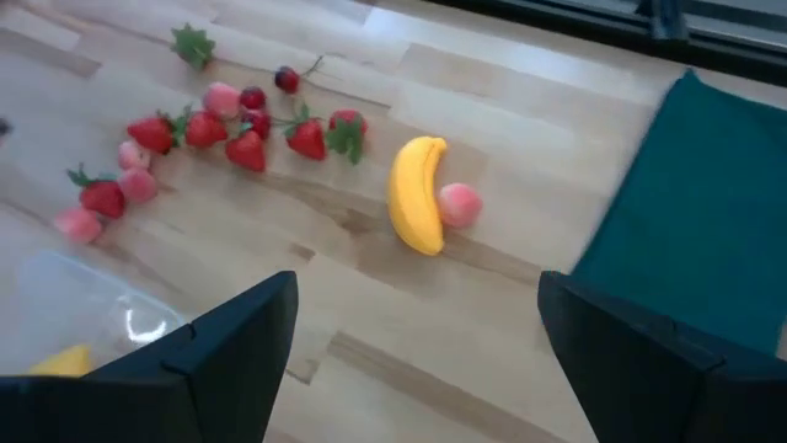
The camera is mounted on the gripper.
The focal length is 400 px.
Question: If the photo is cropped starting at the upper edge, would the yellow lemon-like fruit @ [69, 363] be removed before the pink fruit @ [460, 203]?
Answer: no

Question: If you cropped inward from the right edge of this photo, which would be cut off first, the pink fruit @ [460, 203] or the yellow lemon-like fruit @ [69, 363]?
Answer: the pink fruit

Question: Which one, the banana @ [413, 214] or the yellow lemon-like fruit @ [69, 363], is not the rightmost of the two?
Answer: the yellow lemon-like fruit

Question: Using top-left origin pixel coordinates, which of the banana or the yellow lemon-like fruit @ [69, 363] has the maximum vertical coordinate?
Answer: the yellow lemon-like fruit

